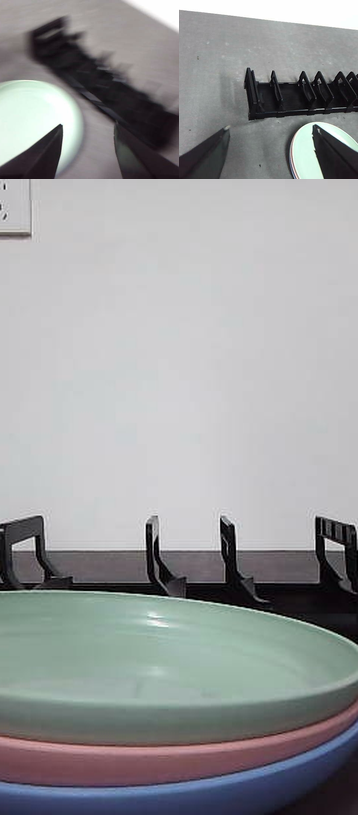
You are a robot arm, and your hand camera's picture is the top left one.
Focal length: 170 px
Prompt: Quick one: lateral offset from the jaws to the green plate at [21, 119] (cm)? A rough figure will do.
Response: left 14 cm

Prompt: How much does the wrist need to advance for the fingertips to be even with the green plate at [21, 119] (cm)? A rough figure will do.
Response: approximately 20 cm

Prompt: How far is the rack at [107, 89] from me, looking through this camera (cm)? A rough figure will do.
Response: approximately 41 cm

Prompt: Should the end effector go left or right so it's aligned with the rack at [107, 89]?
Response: right

